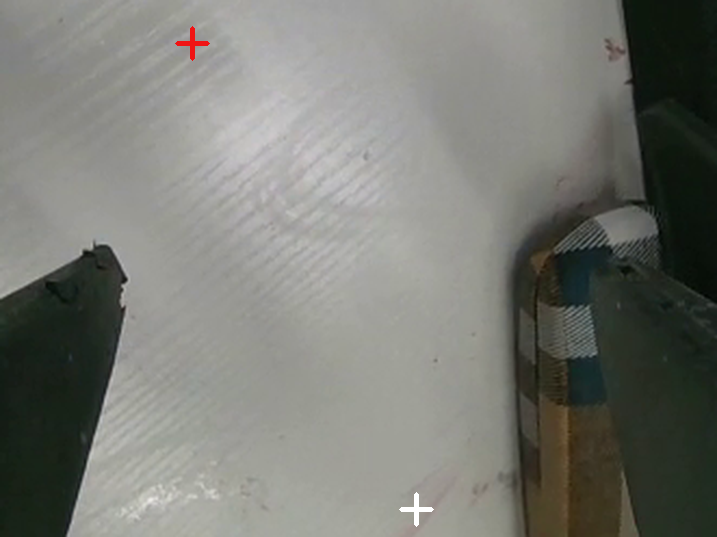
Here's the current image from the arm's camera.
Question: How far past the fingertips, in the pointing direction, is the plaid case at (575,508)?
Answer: 1.0 cm

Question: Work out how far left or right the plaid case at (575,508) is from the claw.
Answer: right by 6.5 cm

